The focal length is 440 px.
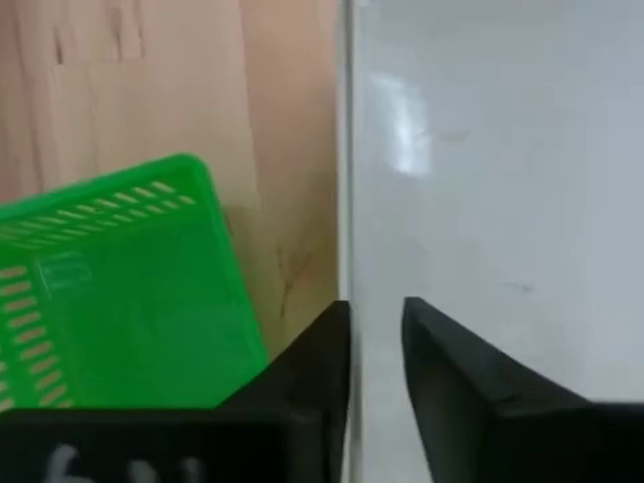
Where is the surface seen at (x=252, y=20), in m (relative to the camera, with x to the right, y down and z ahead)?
(-0.033, -0.107, 0.209)

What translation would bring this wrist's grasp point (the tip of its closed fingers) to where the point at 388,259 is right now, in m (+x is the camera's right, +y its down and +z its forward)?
(0.009, -0.013, 0.035)

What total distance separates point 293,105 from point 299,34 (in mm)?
35

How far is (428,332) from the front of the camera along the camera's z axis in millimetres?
82

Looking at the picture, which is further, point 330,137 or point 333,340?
point 330,137

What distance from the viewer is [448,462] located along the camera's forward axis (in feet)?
0.231

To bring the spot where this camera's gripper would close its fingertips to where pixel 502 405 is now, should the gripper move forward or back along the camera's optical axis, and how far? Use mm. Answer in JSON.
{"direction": "back", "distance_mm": 52}

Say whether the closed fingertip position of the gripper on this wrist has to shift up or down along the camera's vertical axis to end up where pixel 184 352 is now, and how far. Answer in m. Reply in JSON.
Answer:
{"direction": "down", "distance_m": 0.036}

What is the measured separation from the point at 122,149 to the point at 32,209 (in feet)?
0.217

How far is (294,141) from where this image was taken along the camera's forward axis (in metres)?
0.213

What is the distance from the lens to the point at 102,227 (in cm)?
19.6

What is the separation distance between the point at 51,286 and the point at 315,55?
0.557 ft

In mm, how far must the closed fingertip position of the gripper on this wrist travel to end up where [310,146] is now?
125

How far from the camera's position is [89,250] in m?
0.210

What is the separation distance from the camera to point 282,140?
21.3 cm

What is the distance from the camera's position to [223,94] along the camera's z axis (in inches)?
8.27

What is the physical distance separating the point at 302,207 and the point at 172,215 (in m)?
0.062

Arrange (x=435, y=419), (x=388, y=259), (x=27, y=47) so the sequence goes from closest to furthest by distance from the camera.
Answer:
(x=435, y=419), (x=388, y=259), (x=27, y=47)

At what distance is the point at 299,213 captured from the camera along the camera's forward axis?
215 millimetres

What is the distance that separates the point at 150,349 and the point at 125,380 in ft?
0.065

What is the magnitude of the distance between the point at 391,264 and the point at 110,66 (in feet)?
0.543

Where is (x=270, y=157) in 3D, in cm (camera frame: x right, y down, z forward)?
(-2.5, -4.1, 21.3)

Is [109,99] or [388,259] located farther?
[109,99]

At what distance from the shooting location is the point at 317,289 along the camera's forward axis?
0.217m

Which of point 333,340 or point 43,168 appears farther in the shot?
point 43,168

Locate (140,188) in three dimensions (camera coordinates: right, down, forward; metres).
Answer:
(-0.067, -0.020, 0.161)

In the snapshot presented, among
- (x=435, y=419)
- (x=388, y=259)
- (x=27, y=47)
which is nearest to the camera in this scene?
(x=435, y=419)
